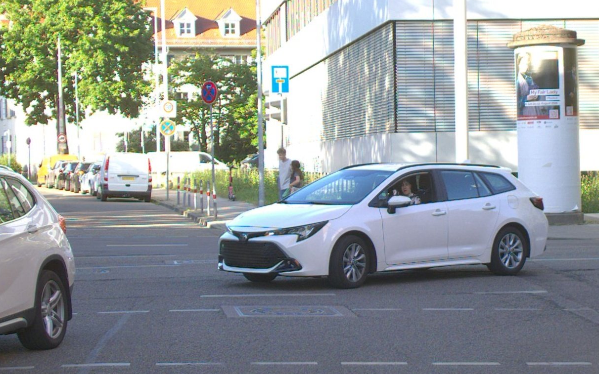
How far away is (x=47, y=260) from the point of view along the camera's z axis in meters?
13.5

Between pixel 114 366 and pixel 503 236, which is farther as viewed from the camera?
pixel 503 236

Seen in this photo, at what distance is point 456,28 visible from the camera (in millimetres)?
47066

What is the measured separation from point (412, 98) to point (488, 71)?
7.49 feet

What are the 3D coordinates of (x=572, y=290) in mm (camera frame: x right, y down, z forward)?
(3082, 1161, 19110)

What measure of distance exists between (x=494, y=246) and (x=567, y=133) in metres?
15.6

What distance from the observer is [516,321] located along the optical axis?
1600cm

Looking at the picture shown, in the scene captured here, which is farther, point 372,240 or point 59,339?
point 372,240

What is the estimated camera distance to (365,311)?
16.8 metres

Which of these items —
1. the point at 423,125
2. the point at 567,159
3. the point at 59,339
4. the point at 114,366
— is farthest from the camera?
the point at 423,125

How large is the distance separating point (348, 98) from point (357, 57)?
292 cm

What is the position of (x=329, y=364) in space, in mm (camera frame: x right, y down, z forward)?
(224, 1324, 12715)

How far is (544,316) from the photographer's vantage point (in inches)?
644

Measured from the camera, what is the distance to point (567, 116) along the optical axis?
36.0 meters

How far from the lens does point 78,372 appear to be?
12396 millimetres

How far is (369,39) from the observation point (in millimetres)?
54953

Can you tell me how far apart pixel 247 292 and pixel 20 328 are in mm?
6404

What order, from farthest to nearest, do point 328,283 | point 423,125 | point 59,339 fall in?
point 423,125, point 328,283, point 59,339

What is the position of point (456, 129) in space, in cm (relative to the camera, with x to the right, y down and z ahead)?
(436, -158, 4702)

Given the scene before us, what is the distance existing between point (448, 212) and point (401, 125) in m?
28.4

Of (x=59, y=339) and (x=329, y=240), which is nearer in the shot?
(x=59, y=339)

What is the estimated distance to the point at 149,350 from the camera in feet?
44.6

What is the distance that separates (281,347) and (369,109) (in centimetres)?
4235
